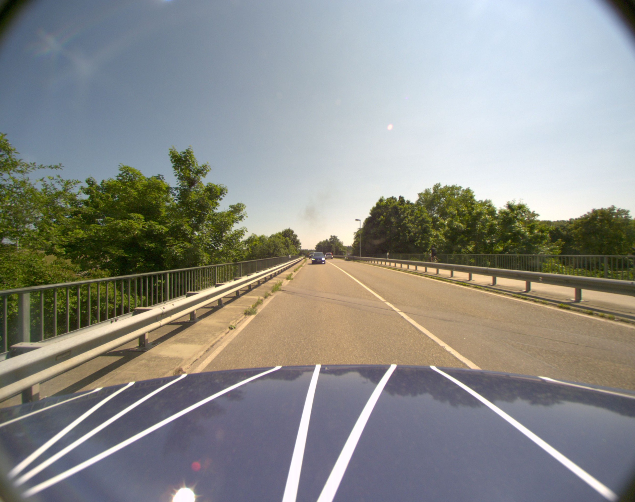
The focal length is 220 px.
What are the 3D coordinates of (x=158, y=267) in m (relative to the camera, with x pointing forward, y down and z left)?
(9.27, 0.57, 6.65)

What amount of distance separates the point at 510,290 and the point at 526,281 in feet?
3.78

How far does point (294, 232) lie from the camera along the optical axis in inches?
2493

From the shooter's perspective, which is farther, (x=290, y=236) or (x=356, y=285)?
(x=290, y=236)

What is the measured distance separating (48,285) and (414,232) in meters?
38.3

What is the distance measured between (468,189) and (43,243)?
55594 mm

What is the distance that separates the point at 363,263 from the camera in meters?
25.9

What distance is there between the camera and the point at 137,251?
8.59 metres

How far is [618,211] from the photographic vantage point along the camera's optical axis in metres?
43.0

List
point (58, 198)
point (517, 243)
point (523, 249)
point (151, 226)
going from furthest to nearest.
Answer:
point (517, 243) > point (523, 249) > point (151, 226) > point (58, 198)

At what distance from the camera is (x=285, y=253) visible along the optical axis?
161 ft

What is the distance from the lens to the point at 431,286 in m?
9.26

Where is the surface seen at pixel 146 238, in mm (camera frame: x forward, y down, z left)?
(8979, -602, 6919)

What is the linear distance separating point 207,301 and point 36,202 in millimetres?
3321

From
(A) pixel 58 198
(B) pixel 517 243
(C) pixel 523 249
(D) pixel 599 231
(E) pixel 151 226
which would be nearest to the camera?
(A) pixel 58 198

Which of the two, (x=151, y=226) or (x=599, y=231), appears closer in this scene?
(x=151, y=226)

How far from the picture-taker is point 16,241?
3329 millimetres

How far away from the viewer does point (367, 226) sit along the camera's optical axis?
41.9m

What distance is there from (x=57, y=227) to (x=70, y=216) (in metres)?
0.27

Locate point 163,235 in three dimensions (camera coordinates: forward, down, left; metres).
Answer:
(8.94, -0.70, 6.25)

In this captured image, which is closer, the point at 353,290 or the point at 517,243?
the point at 353,290

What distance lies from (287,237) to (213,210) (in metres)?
52.1

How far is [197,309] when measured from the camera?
4.45m
